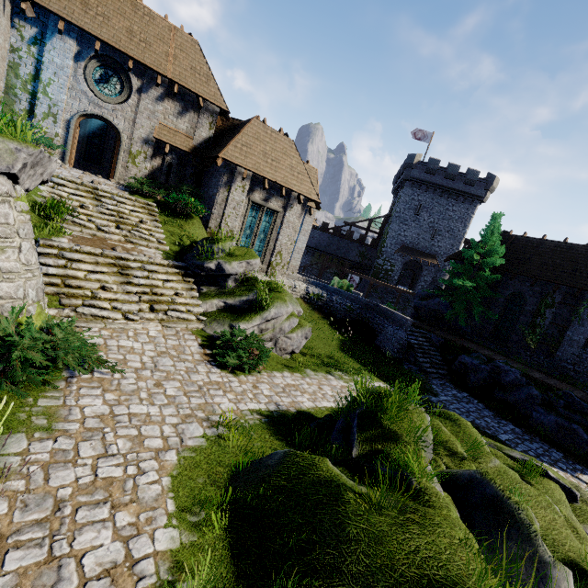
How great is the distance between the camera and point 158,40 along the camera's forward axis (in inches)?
604

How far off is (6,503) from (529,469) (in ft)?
40.9

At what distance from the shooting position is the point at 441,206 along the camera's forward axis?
129 ft

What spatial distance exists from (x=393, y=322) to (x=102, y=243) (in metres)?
16.9

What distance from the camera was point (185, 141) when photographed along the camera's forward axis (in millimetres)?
16812

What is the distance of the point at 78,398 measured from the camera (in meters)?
5.68

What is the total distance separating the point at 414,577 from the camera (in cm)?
337

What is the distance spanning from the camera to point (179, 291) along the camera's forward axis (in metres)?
11.0

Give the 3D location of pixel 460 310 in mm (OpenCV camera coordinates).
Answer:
(12496, 1274, 22031)

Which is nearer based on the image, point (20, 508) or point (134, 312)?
point (20, 508)

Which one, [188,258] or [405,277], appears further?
[405,277]

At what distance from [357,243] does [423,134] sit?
16545 millimetres

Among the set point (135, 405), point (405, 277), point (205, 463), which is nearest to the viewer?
point (205, 463)

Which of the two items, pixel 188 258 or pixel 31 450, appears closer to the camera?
pixel 31 450

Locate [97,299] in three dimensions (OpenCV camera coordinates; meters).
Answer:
(-5.90, 0.18, 8.84)

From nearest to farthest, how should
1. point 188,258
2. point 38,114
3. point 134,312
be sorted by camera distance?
point 134,312
point 188,258
point 38,114

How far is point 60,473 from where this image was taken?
4172 mm

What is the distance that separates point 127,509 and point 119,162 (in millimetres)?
16620

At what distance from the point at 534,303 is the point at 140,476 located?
26061mm

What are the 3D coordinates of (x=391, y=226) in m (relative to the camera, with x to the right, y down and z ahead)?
(13.57, -9.37, 40.78)

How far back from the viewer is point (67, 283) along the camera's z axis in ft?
27.8

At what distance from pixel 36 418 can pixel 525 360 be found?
2646 cm

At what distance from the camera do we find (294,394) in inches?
365
